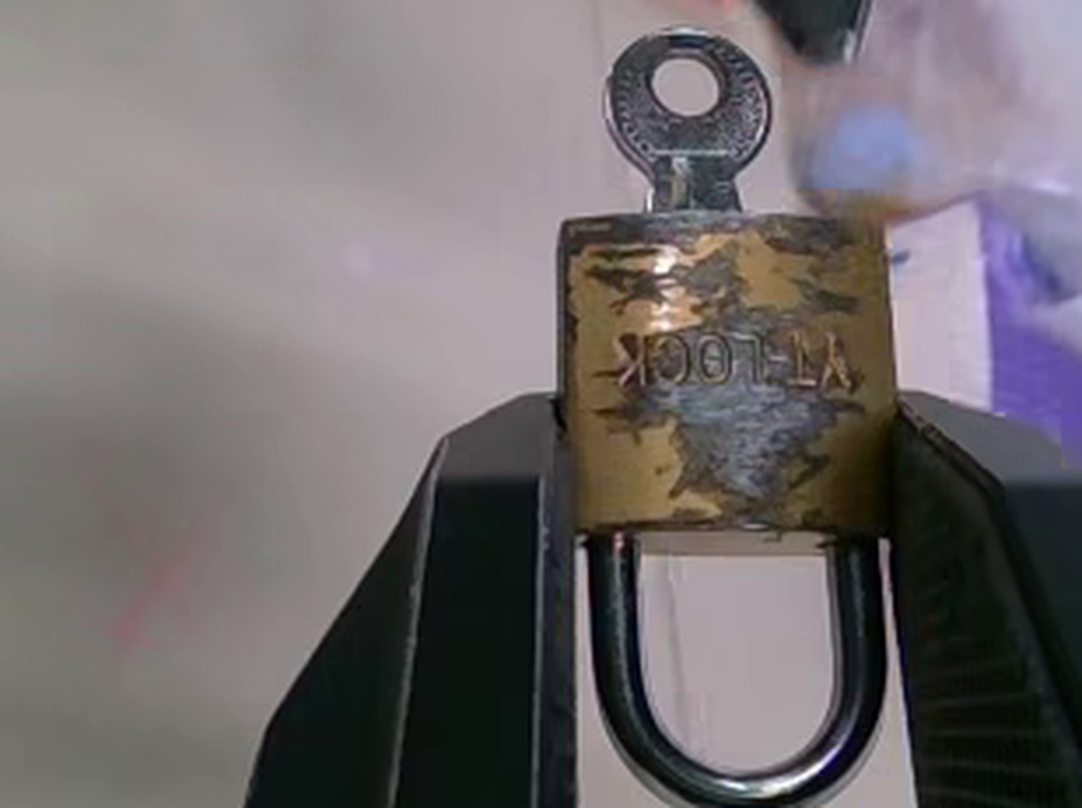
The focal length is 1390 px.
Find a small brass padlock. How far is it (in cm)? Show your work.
Pixel: (730, 358)
Opposite edges: (565, 424), (891, 424)
Size in the image = 891 − 565 = 326 px
Actual size ≈ 2.3 cm
Distance from the camera = focal length × actual size ÷ size in the image = 1390 × 2.3 ÷ 326 = 9.8 cm
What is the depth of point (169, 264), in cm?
23.8
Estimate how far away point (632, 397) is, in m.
0.096
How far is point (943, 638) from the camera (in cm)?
8.3
